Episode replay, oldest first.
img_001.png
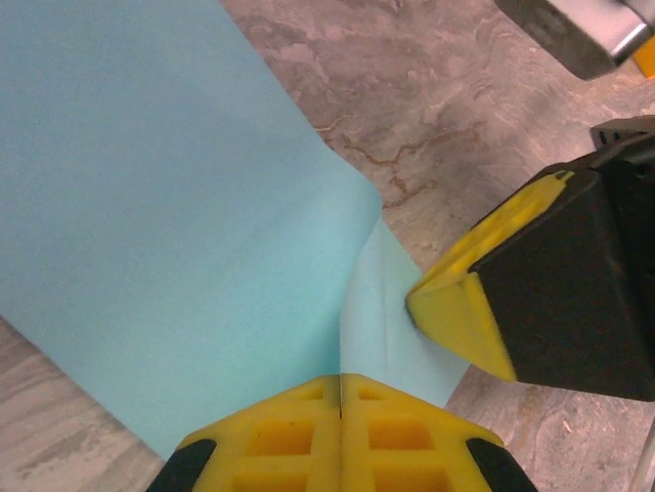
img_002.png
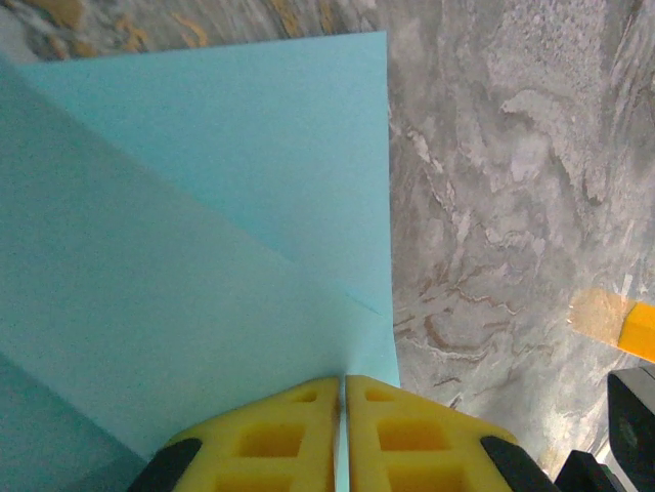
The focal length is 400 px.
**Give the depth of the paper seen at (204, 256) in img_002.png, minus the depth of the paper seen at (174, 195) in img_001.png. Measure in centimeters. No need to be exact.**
-5 cm

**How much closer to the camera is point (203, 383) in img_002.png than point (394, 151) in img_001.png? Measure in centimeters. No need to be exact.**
9 cm

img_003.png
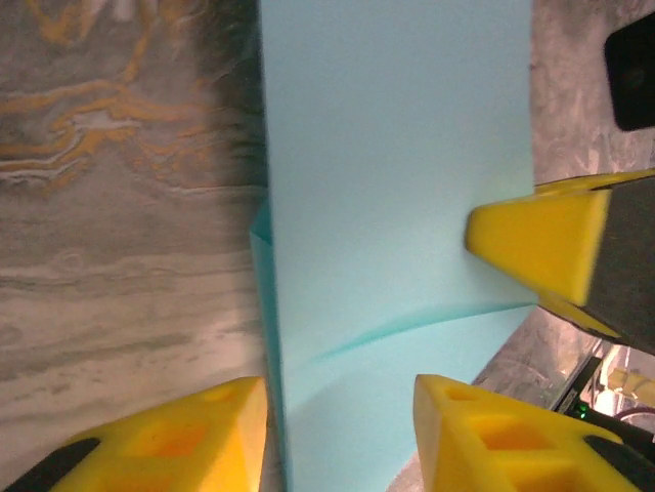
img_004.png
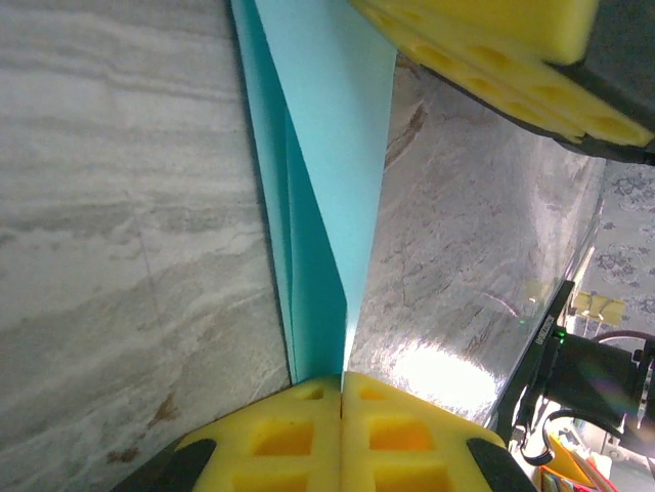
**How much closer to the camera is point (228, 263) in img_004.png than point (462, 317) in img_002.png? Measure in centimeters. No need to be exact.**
6 cm

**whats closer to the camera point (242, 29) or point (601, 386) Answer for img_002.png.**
point (242, 29)

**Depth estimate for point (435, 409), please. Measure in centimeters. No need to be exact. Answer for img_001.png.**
7 cm

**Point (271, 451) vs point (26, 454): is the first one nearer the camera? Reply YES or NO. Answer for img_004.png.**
NO

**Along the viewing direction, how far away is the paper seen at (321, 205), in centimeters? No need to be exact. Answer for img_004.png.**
8 cm

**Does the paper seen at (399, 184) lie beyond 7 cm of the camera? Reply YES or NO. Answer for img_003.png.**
YES

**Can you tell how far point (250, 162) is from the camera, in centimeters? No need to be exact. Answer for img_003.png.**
10 cm

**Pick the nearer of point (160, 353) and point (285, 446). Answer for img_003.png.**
point (160, 353)

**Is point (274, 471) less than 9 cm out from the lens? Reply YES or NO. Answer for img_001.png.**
YES

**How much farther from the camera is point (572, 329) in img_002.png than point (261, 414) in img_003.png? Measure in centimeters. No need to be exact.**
14 cm

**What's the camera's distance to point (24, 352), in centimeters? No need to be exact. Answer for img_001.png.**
9 cm

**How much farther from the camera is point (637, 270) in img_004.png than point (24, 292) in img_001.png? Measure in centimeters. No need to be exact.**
47 cm

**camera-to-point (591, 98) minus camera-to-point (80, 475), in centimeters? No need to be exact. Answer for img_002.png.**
9 cm

